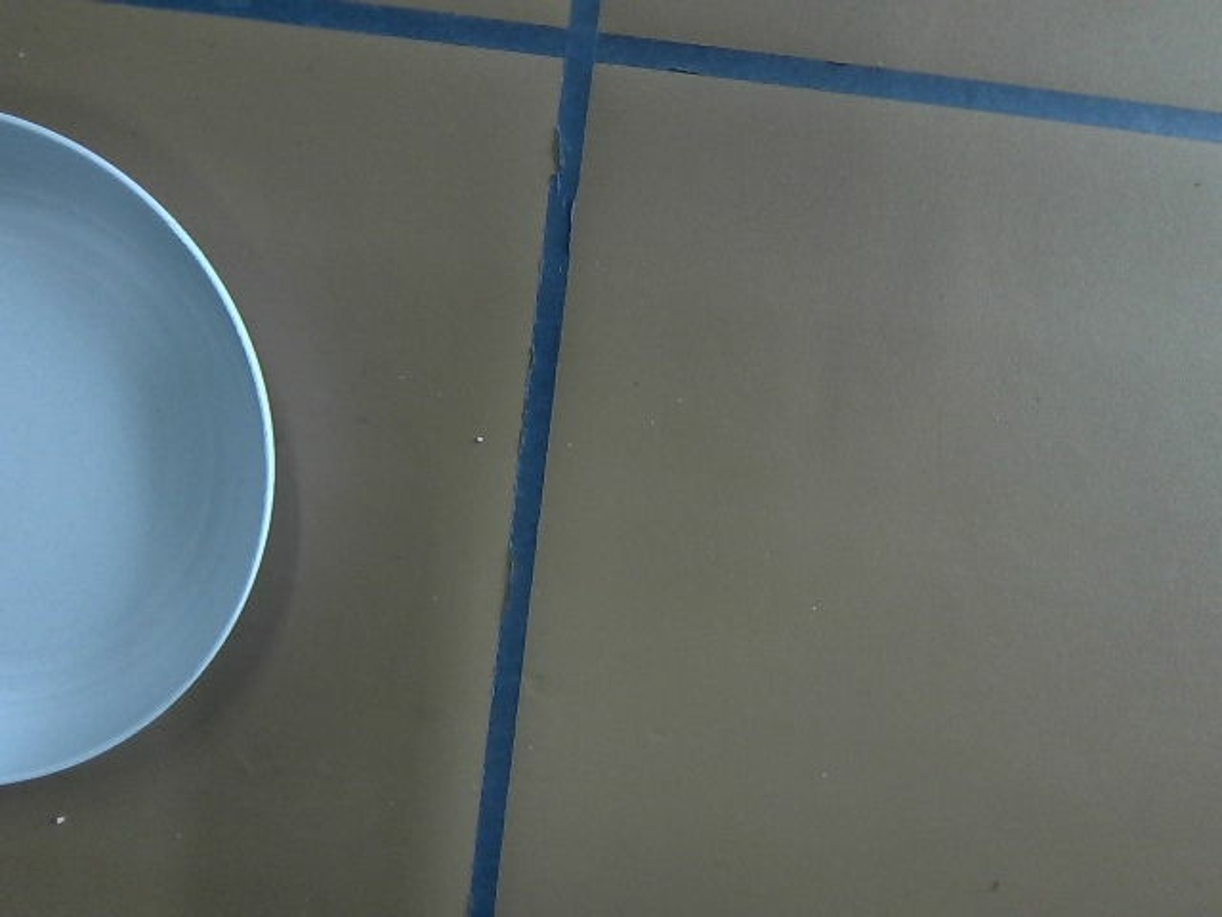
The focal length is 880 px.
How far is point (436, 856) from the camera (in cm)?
33.4
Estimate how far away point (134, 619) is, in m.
0.312
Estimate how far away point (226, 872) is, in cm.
33.4
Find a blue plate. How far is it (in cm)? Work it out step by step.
Pixel: (138, 467)
Edge pixels: (136, 186), (136, 730)
Size in pixels = 730 − 186 = 544 px
Actual size ≈ 18.2 cm
Distance from the camera = focal length × actual size / size in pixels = 880 × 18.2 / 544 = 29.4 cm
